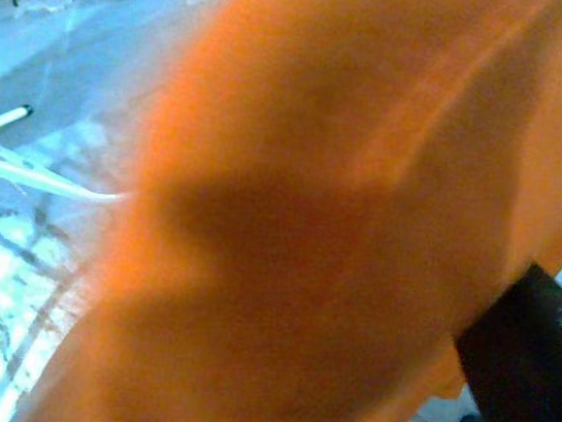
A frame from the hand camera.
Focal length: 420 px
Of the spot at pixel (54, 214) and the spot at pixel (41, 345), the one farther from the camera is the spot at pixel (54, 214).
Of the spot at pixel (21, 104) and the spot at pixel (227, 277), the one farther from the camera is the spot at pixel (21, 104).
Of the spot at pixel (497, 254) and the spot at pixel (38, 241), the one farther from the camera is the spot at pixel (38, 241).
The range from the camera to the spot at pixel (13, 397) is 0.71 m.
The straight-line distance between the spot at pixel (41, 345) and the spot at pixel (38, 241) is 0.22 m.
